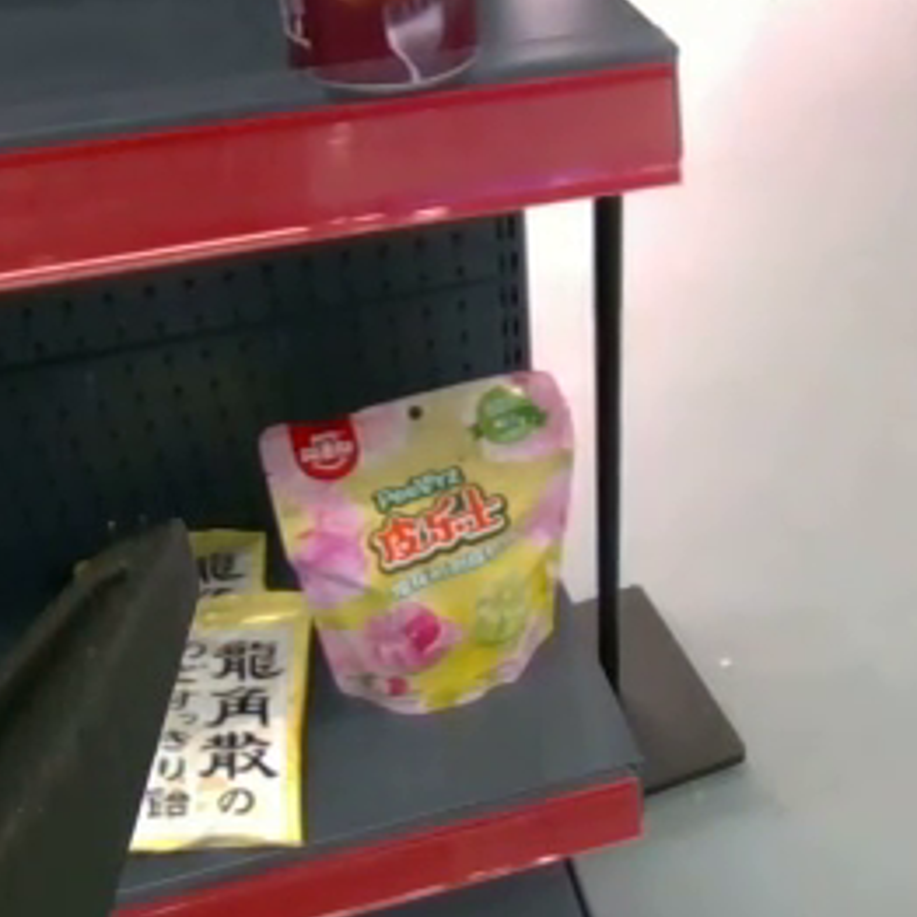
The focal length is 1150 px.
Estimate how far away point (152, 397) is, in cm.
76.5
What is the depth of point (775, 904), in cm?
121.0
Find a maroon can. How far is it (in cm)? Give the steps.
Pixel: (379, 26)
Endpoints: (288, 33), (474, 33)
Size in pixels = 474 - 288 = 186 px
Physical size ≈ 6.0 cm
Depth = focal length * physical size / size in pixels = 1150 * 6.0 / 186 = 37.1 cm
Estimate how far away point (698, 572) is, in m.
1.540
